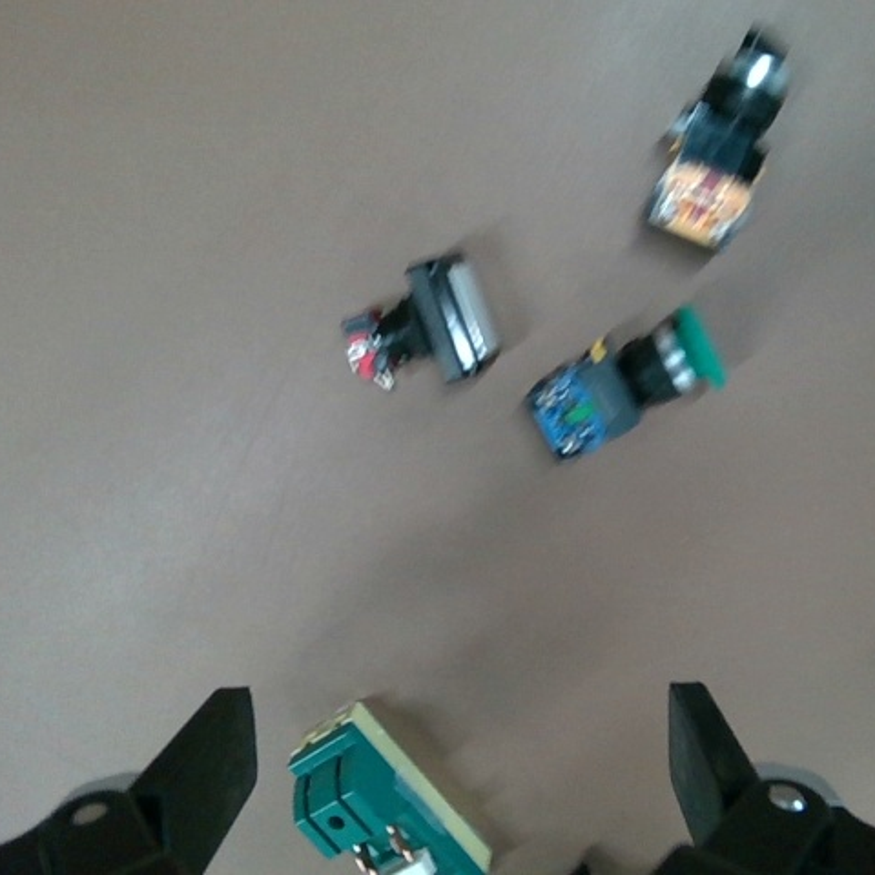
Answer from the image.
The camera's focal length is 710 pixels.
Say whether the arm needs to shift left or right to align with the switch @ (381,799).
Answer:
left
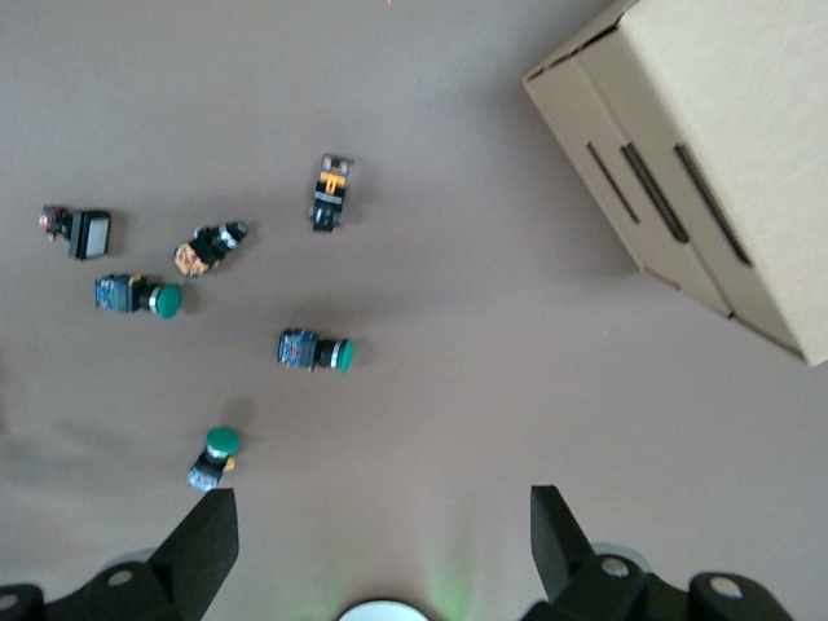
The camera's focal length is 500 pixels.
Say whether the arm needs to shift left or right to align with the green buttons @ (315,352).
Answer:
left
